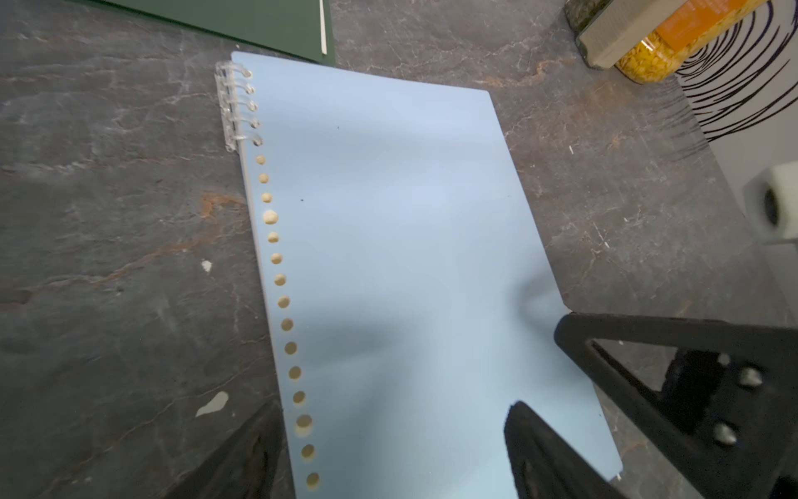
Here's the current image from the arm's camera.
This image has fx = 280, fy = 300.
<question>Which direction, right or left, in the image should the dark green notebook @ (x=281, y=25) be carried to place it onto the cream spiral-bound notebook @ (x=417, y=309)?</question>
<answer>right</answer>
<question>Keeping the cream spiral-bound notebook @ (x=417, y=309) visible while masking the dark green notebook @ (x=281, y=25), from which side of the image should a card slide in: left or right?</question>
<answer>left</answer>
